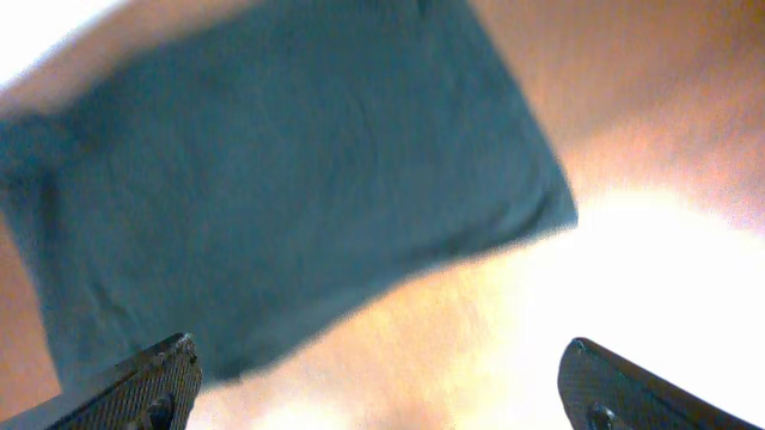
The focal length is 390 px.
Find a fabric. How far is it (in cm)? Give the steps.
Pixel: (306, 155)
Edge pixels: (197, 35), (331, 320)
Span in the image = sqrt((331 - 197)**2 + (320 - 35)**2) = 315 px
Real span ~ 38.1 cm
Depth = focal length * real span / span in the image = 390 * 38.1 / 315 = 47.2 cm
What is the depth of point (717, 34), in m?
0.371
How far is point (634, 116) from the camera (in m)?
0.387
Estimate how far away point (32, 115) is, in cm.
51.6
